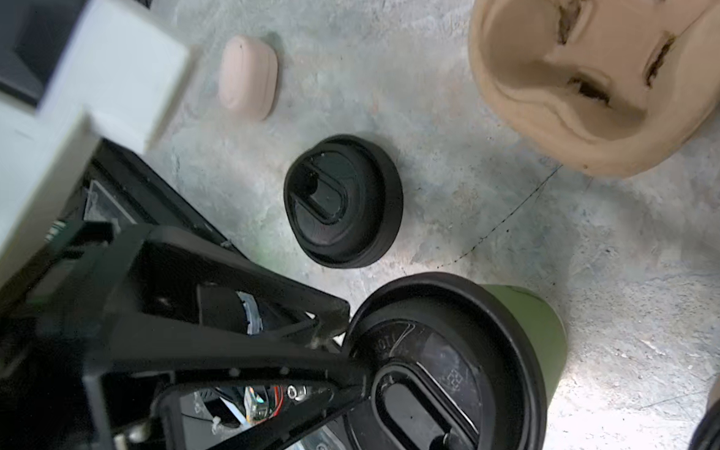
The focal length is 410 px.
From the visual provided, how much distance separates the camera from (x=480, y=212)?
25.5 centimetres

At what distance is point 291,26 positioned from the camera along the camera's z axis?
371mm

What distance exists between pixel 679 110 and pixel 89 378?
0.625 feet

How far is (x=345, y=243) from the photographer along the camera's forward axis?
0.942ft

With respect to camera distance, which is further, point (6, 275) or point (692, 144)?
point (692, 144)

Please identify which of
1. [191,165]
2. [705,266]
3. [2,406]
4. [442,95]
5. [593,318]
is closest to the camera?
[2,406]

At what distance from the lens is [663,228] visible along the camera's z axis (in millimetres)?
186

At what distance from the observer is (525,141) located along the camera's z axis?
0.781ft

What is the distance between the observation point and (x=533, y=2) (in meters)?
0.180

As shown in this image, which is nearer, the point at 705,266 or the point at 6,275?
the point at 6,275

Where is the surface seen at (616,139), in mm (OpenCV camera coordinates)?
(98, -32, 145)

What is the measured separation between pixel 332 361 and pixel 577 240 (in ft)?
0.500

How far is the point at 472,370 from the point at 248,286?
3.86 inches

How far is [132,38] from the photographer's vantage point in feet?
0.380

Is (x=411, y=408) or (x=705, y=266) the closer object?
(x=411, y=408)

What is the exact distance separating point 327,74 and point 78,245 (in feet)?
0.720

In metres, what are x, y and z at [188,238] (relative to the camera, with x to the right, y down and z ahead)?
(-0.063, 0.006, 0.183)

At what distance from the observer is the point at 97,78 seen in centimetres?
11.6

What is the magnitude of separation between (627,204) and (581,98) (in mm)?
65

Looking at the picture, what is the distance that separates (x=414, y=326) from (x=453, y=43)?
0.197 metres

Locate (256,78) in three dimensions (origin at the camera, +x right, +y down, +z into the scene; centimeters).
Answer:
(-7.3, -10.4, 36.0)

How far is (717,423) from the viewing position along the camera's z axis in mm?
100

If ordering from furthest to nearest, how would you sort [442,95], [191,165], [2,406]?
[191,165]
[442,95]
[2,406]
